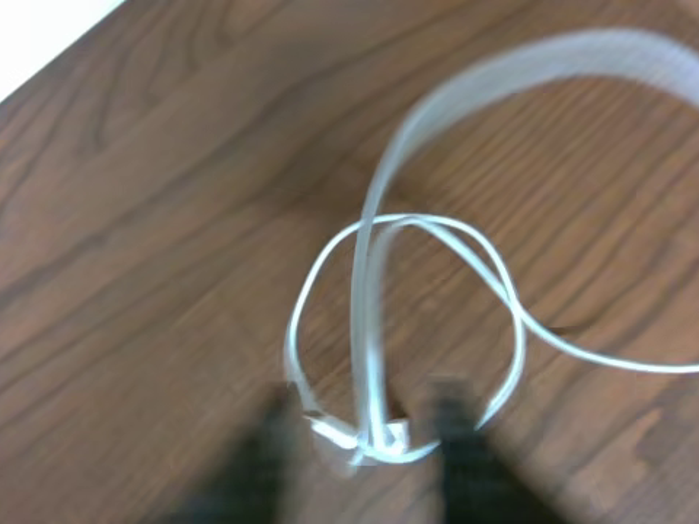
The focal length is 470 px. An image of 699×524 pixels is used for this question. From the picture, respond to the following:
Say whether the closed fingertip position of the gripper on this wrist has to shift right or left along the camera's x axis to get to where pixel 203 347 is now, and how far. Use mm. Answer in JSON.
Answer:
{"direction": "left", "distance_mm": 71}

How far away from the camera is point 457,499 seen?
8.3 centimetres

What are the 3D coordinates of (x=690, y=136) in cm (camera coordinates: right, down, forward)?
(16.5, -6.1, 22.5)

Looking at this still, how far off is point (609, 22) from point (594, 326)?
155mm

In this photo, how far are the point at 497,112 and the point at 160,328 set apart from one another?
19.9 centimetres

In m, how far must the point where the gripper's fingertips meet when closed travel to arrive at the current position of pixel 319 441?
0.13

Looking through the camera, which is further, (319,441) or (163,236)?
(163,236)

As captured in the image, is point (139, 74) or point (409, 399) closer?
point (409, 399)

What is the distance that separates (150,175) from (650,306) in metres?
0.25

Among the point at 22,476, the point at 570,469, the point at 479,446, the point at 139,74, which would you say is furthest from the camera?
the point at 139,74

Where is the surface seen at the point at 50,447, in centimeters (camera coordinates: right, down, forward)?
(-14.5, 9.0, 22.8)

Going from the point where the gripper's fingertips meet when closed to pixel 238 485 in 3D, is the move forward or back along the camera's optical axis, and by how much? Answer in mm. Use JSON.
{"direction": "back", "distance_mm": 35}

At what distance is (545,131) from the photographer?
232 mm

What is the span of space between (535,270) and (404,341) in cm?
7.0

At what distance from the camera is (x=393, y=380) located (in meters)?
0.22

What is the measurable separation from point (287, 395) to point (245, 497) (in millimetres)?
165

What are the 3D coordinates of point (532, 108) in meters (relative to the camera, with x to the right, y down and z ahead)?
(0.091, -0.077, 0.234)

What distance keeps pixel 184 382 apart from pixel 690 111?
0.915 feet

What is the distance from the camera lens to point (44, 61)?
10.17 inches

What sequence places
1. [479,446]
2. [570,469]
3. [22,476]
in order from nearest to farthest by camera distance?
[479,446] → [570,469] → [22,476]

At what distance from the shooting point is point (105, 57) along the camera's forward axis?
26.2 cm

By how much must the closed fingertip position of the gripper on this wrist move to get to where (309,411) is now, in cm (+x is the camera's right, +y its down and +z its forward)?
(-1.9, 3.5, 12.5)

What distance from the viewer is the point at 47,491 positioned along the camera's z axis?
225 mm

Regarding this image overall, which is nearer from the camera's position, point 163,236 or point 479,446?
point 479,446

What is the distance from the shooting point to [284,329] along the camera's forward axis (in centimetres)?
22.7

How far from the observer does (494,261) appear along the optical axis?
223 mm

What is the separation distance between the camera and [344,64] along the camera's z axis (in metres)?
0.25
